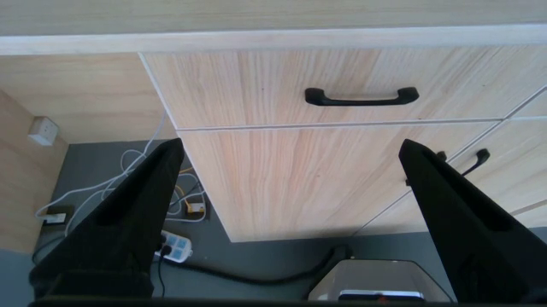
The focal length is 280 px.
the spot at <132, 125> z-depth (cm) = 104.6
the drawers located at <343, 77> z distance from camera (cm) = 28.4
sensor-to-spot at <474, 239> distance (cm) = 8.0
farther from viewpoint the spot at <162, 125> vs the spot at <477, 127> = spot at <162, 125>
